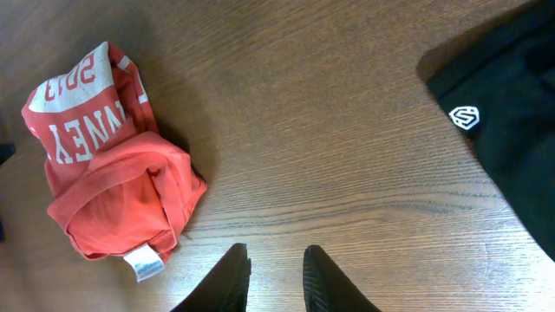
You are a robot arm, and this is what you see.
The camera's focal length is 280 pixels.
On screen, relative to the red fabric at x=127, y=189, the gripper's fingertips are lower.
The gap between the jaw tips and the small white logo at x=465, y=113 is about 16.5 cm.
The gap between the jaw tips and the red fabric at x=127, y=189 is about 23.1 cm.
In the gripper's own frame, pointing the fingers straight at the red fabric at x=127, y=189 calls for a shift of 14.5 cm to the left and 7.4 cm down.
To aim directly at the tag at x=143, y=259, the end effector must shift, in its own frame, down.
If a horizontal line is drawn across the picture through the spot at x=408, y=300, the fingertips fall above it.
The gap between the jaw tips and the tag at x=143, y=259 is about 28.2 cm.
